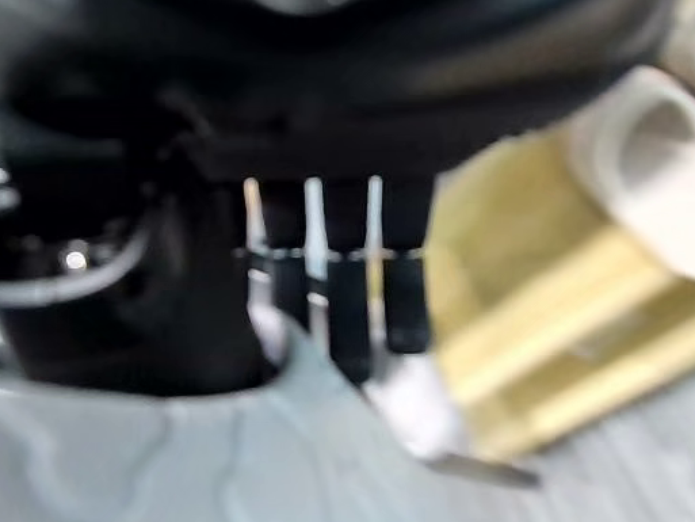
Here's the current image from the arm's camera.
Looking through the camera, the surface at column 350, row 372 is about 13.2cm away.
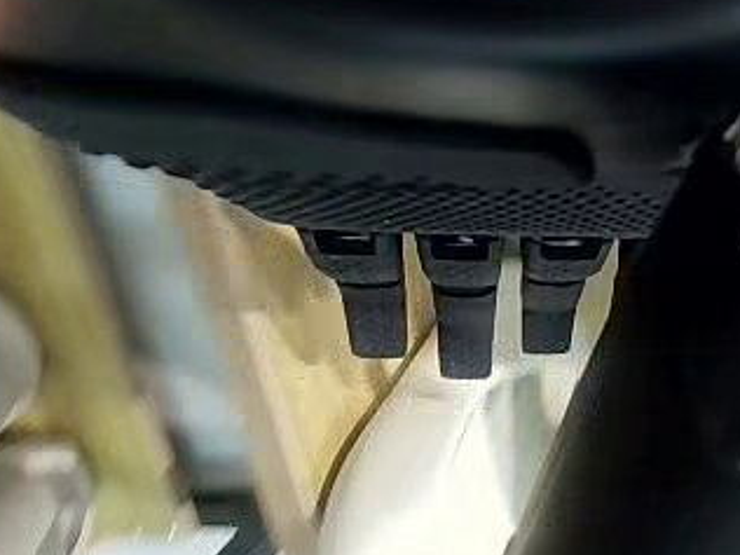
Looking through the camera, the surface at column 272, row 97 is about 5.8cm away.
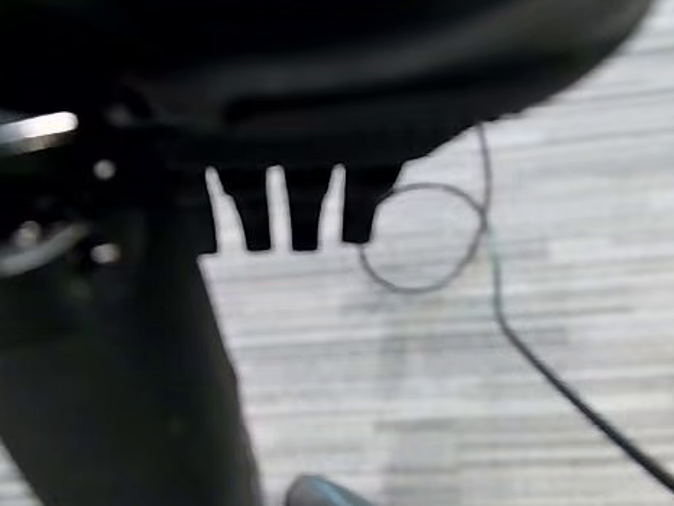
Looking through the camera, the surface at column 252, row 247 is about 16.5cm away.
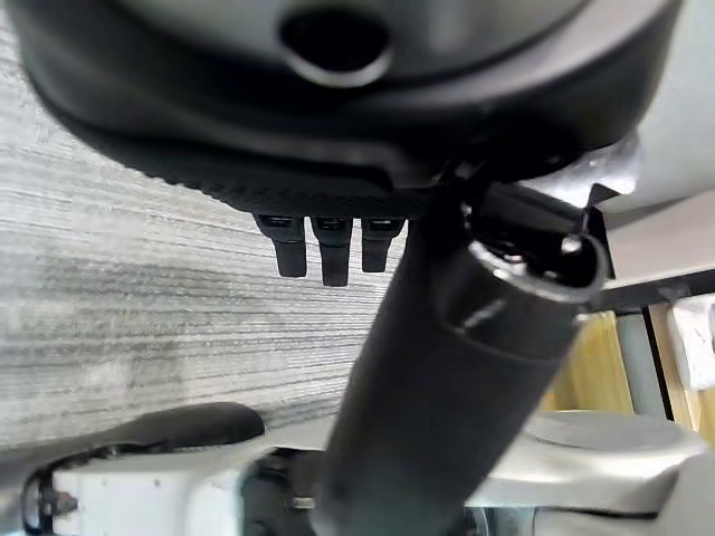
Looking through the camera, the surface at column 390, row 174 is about 5.9cm away.
